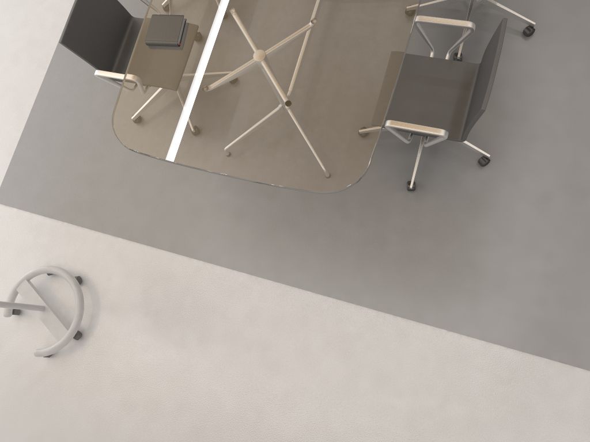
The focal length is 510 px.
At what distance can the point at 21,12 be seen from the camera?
3835mm

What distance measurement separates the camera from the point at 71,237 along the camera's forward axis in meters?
3.29

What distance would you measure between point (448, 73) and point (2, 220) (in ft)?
9.73

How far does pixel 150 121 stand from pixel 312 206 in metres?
1.02

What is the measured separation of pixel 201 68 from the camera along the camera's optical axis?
98.3 inches

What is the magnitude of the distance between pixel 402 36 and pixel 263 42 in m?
0.65

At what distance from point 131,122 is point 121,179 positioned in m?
0.87

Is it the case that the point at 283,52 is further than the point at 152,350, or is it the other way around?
the point at 152,350

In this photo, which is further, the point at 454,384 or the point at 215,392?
the point at 215,392

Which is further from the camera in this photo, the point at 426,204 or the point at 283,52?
the point at 426,204

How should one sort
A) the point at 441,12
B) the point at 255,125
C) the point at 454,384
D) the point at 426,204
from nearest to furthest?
the point at 255,125, the point at 454,384, the point at 426,204, the point at 441,12

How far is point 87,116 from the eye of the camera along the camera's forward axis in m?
3.47

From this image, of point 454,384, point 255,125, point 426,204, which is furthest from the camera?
point 426,204

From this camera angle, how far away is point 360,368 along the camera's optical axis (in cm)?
270

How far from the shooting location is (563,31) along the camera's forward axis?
2874 mm

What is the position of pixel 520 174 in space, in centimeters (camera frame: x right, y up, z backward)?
(121, 25, -275)

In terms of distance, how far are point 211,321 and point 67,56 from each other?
7.22 ft

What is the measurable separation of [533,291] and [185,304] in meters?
1.91

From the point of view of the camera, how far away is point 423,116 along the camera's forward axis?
8.20 ft

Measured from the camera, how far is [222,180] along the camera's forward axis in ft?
10.3

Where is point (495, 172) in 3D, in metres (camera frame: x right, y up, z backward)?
(1.09, 0.26, -2.78)

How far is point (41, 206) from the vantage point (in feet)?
11.1

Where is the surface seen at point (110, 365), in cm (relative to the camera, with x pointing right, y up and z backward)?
(-109, -85, -302)
